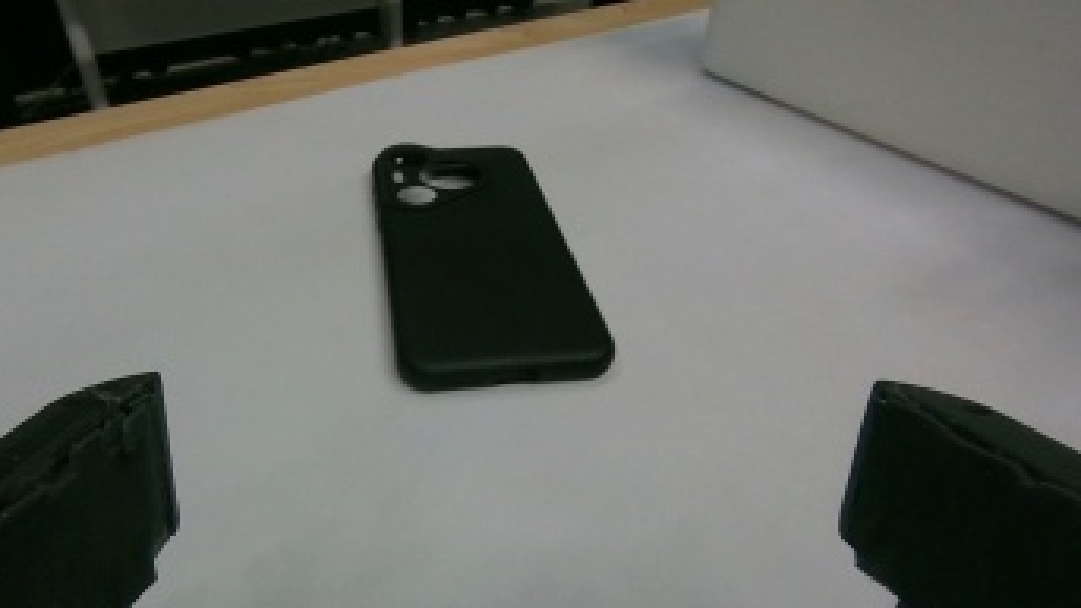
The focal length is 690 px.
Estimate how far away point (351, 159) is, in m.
0.358
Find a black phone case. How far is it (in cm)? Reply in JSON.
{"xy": [483, 269], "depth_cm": 27.1}
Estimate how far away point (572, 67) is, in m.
0.461
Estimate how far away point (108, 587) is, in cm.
7.7
